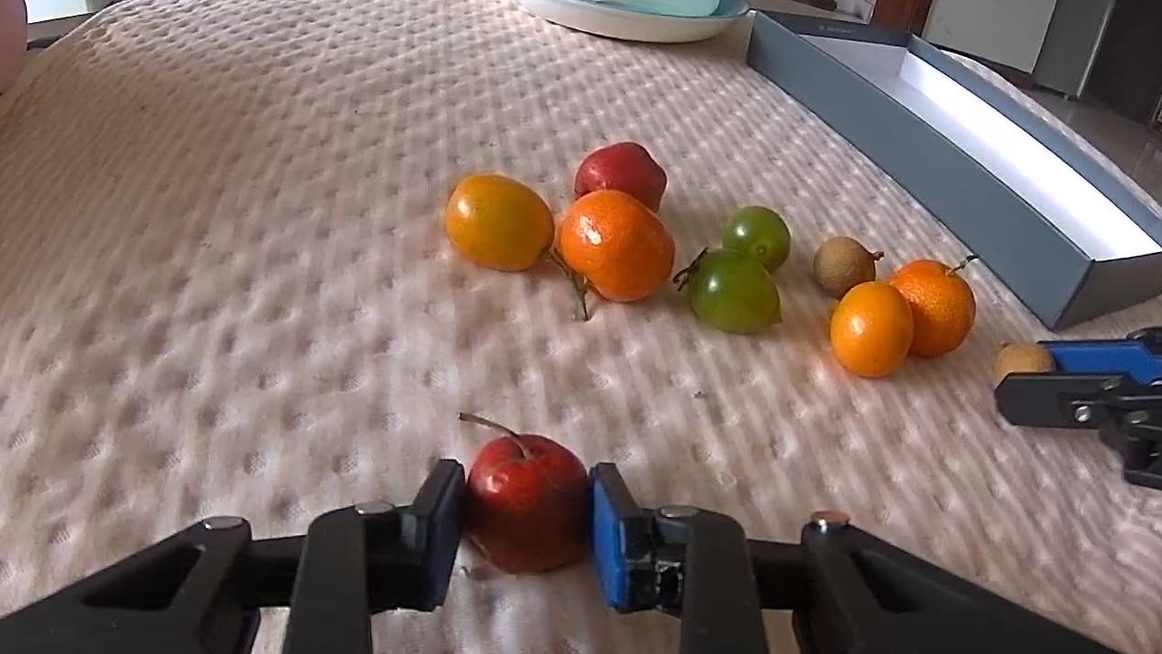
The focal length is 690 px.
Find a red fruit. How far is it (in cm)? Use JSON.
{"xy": [618, 167], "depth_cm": 25.7}
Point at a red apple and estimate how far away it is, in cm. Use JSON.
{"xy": [526, 516], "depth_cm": 14.1}
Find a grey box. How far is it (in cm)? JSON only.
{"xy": [1082, 222], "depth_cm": 35.2}
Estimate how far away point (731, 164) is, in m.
0.328
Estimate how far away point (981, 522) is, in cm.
17.2
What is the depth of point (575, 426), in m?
0.192
